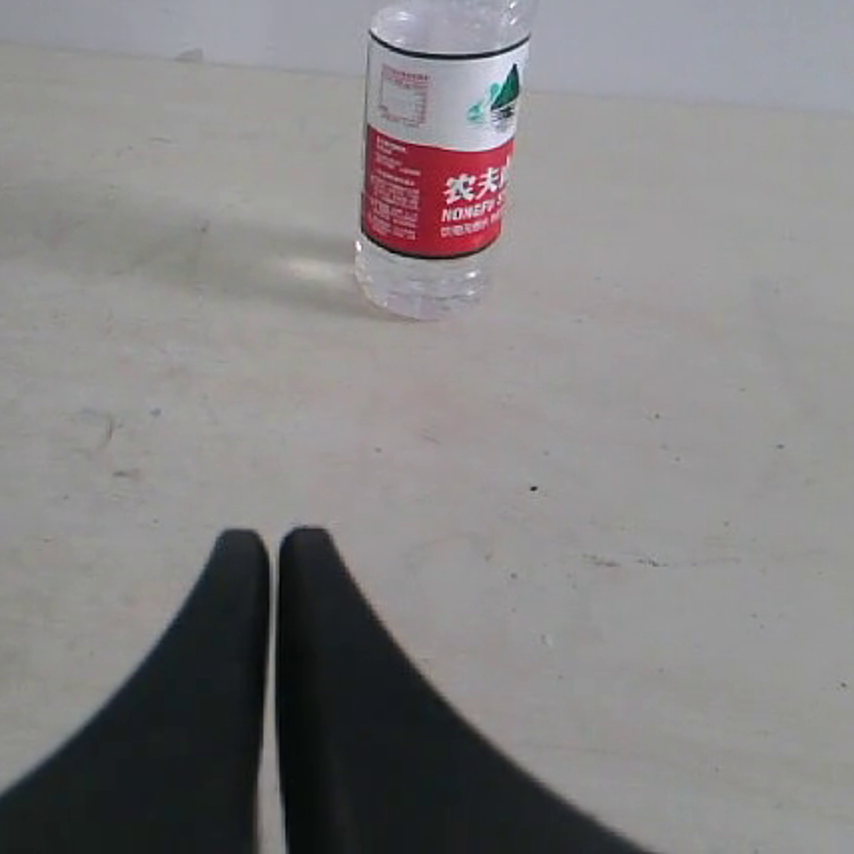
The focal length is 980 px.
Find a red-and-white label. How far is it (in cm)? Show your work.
Pixel: (439, 114)
Edge pixels: (366, 146), (512, 153)
Size in the image = sqrt((512 - 366)**2 + (153 - 146)**2) = 146 px
Actual size ~ 6.0 cm
Distance from the camera = focal length * actual size / size in the image = 980 * 6.0 / 146 = 40.3 cm
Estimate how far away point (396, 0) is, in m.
0.368
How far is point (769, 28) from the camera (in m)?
0.586
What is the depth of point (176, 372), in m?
0.412
